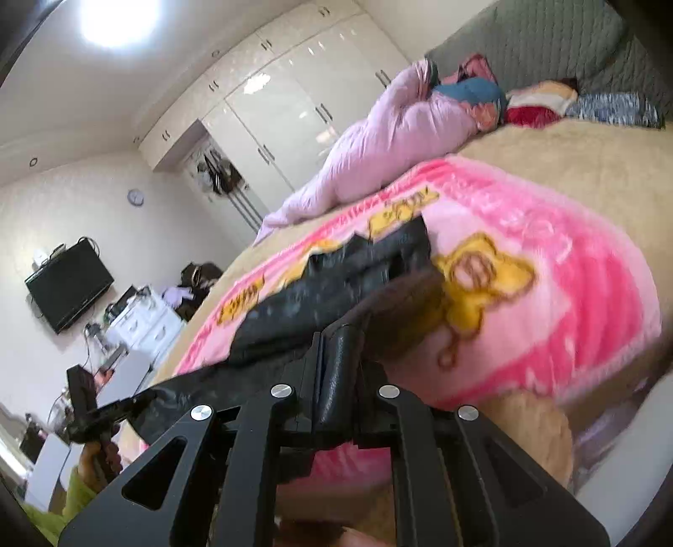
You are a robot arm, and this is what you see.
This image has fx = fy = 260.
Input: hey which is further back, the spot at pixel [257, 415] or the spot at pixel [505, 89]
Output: the spot at pixel [505, 89]
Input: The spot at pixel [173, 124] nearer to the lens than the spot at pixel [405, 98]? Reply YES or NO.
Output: NO
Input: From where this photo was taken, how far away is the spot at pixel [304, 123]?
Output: around 2.49 m
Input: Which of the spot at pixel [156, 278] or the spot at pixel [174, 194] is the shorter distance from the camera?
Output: the spot at pixel [156, 278]
